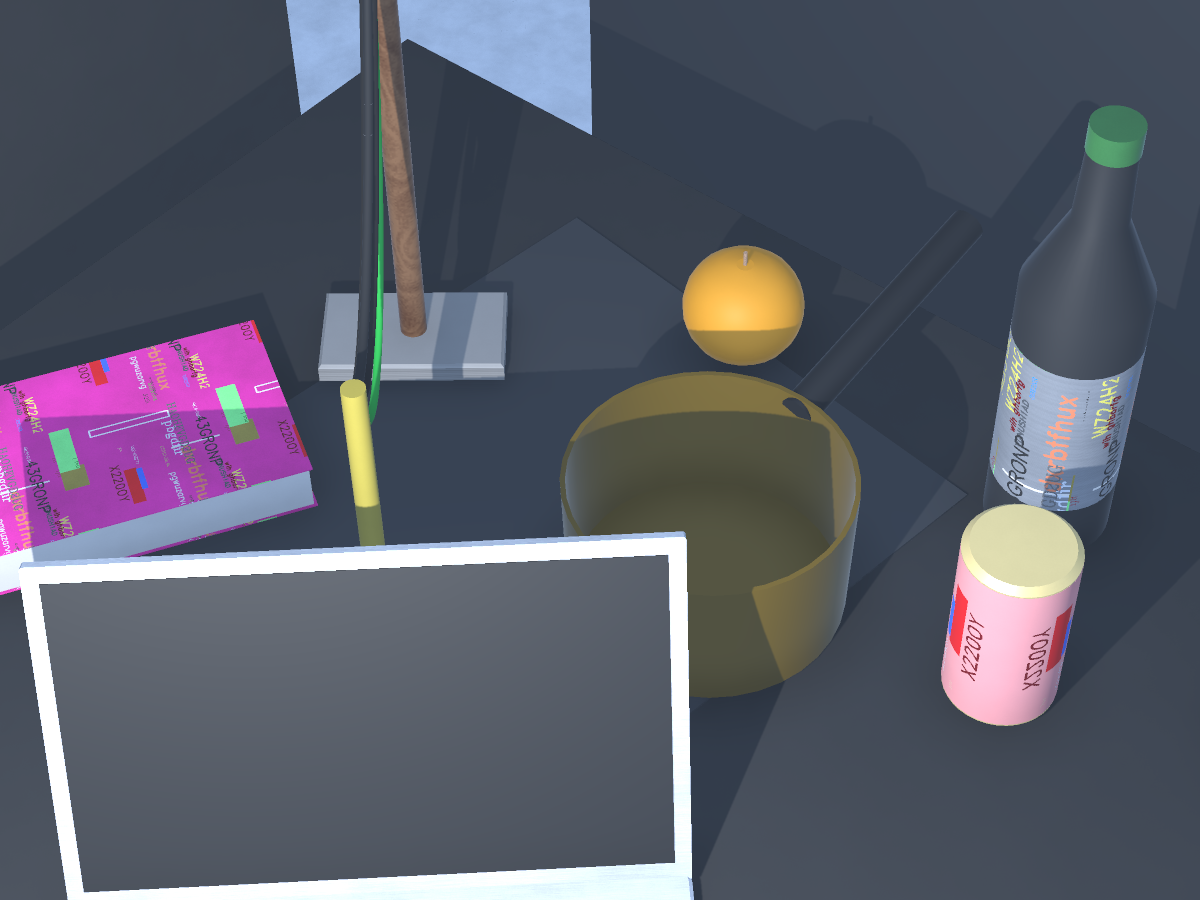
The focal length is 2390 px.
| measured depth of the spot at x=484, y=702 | 4 ft |
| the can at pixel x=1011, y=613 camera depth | 4 ft |
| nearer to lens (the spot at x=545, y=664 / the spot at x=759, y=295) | the spot at x=545, y=664 |
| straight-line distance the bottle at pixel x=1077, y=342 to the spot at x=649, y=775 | 1 ft |
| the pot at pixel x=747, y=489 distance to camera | 5 ft |
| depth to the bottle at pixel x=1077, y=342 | 4 ft |
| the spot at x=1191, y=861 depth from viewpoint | 4 ft |
